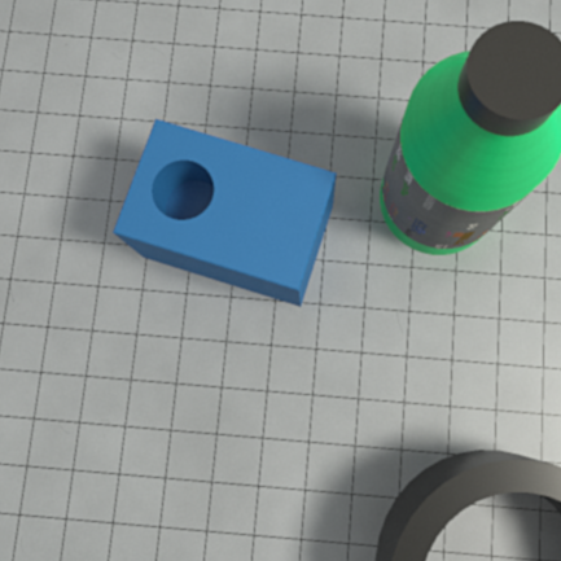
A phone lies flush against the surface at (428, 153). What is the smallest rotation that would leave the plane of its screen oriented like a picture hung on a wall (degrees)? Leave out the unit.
28

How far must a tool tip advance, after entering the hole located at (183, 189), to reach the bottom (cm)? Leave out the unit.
3

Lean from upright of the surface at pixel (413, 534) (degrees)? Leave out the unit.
90

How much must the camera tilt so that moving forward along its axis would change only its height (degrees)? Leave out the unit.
9

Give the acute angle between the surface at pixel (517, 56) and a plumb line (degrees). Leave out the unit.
90

